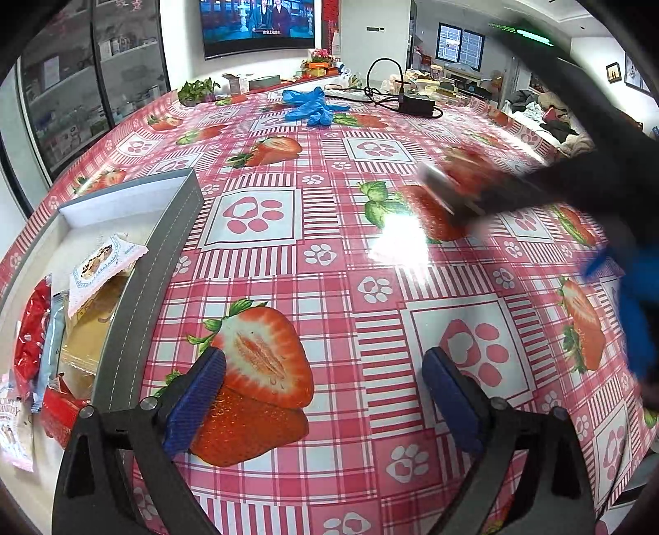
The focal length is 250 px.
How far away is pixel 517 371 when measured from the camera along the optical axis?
10.5cm

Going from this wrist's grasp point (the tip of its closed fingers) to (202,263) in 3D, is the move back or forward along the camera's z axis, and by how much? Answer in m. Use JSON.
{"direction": "forward", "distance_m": 0.021}

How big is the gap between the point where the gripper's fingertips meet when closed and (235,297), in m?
0.056

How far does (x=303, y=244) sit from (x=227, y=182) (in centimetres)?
11.7

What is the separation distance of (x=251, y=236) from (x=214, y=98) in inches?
86.58

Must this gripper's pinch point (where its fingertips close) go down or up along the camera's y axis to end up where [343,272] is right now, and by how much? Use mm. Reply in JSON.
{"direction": "up", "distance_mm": 40}

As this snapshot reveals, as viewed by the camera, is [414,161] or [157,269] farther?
[414,161]

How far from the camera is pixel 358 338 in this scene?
12.2 centimetres

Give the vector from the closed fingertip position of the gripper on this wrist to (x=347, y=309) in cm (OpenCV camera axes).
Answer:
(1.3, -1.9, 0.2)

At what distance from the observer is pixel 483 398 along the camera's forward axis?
6.6 cm

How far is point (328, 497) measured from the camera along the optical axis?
0.247ft

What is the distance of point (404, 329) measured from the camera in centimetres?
12.5

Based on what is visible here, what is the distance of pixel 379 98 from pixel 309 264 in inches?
20.60

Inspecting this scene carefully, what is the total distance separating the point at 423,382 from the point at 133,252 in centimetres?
16.0

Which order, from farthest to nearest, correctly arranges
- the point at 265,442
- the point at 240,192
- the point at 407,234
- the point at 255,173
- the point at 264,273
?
1. the point at 255,173
2. the point at 240,192
3. the point at 407,234
4. the point at 264,273
5. the point at 265,442

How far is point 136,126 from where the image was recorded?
30.8 cm

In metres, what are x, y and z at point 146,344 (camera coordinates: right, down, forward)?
(-0.097, 0.035, 0.111)

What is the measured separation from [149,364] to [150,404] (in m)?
0.060

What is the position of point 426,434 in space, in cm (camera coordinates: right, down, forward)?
(4.7, 6.9, 9.1)

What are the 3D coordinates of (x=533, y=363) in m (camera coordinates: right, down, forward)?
(0.127, 0.050, 0.106)

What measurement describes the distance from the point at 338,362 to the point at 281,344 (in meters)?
0.029

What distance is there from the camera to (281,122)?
321mm

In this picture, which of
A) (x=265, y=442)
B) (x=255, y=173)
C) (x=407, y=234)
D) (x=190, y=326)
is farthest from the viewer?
(x=255, y=173)

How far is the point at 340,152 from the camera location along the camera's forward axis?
9.87 inches

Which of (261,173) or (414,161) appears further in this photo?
(414,161)

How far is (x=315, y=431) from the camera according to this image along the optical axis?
0.310 ft
